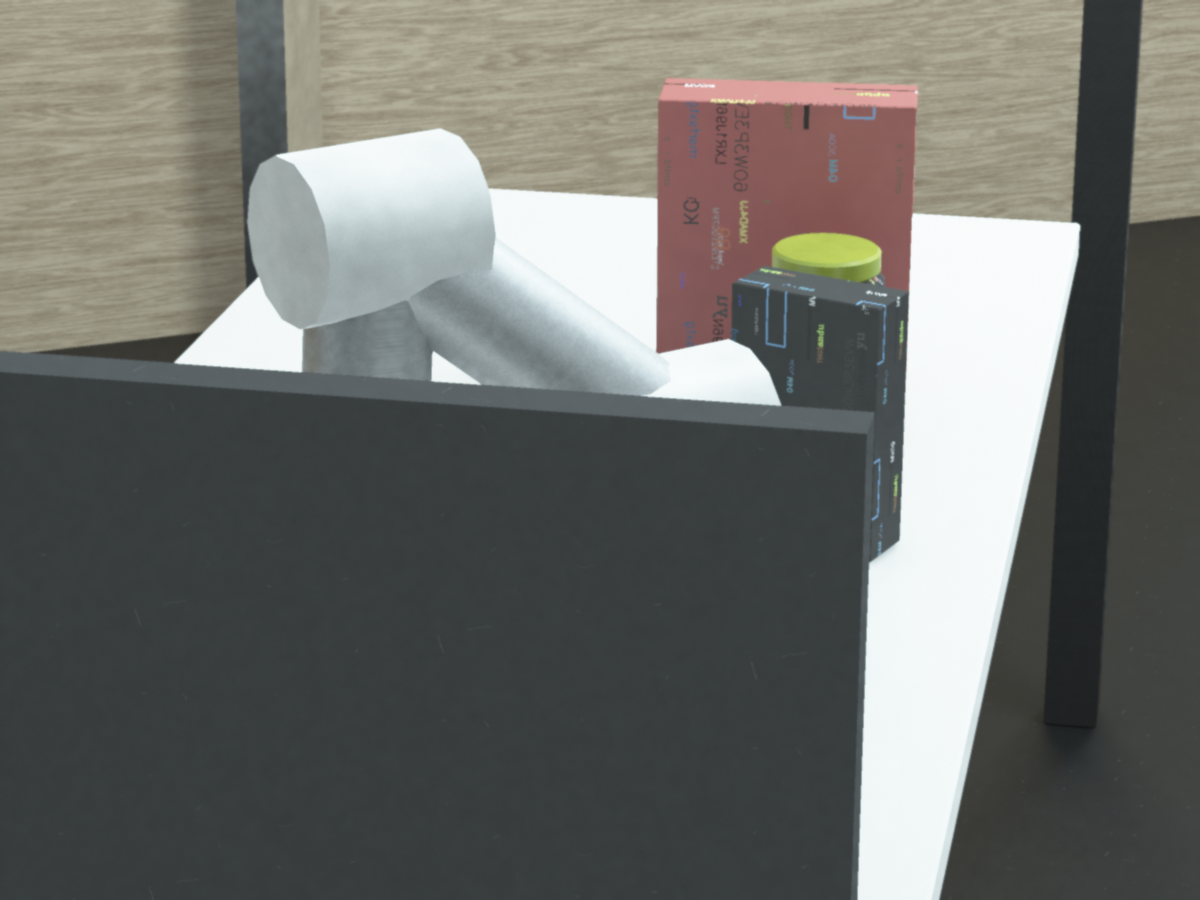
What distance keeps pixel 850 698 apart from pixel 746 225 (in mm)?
1156

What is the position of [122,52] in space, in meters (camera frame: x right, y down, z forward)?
(-0.644, -0.536, 4.428)

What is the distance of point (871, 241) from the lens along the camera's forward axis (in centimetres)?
217.0

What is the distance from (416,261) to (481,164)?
127.59 inches

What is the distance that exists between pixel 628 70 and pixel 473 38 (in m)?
0.244

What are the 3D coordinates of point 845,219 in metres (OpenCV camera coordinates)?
(0.162, -0.152, 2.167)

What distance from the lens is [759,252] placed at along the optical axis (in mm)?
2181

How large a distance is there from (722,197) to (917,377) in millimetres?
192

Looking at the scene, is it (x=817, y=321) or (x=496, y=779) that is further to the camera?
(x=817, y=321)

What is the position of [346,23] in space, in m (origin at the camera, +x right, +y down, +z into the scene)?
(-0.350, -0.588, 4.532)

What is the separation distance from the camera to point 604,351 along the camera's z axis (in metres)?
1.512

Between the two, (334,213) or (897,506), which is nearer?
(334,213)

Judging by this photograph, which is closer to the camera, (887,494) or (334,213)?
(334,213)

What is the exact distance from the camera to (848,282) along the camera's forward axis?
1.916 metres

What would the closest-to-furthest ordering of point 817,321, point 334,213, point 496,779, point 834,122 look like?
point 496,779 → point 334,213 → point 817,321 → point 834,122

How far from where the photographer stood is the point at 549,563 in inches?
41.21

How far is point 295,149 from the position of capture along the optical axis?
174.20 inches

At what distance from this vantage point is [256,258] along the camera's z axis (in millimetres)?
1488

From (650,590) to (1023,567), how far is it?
9.220ft

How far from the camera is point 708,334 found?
220.5 centimetres

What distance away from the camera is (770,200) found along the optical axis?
85.34 inches

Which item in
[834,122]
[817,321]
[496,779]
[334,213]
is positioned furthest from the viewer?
[834,122]

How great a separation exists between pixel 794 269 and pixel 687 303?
0.160 metres
